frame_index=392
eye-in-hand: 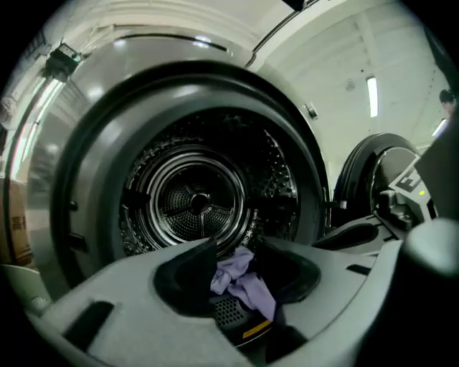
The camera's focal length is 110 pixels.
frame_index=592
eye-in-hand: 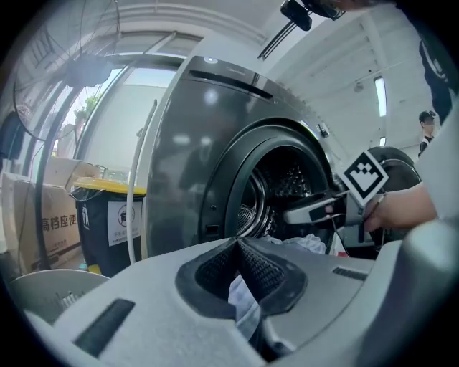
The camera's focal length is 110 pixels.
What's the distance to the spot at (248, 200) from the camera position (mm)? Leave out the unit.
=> 704
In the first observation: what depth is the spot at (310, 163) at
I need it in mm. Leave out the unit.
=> 218
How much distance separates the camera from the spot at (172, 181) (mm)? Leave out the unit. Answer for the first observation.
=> 492
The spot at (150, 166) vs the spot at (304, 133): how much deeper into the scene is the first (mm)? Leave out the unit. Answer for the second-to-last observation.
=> 205
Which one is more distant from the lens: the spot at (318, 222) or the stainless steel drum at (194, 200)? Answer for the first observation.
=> stainless steel drum at (194, 200)
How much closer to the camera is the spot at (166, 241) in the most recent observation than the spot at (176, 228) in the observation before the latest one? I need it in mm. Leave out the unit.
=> 366
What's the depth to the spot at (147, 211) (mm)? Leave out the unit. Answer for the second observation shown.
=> 107
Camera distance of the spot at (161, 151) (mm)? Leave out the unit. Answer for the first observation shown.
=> 414
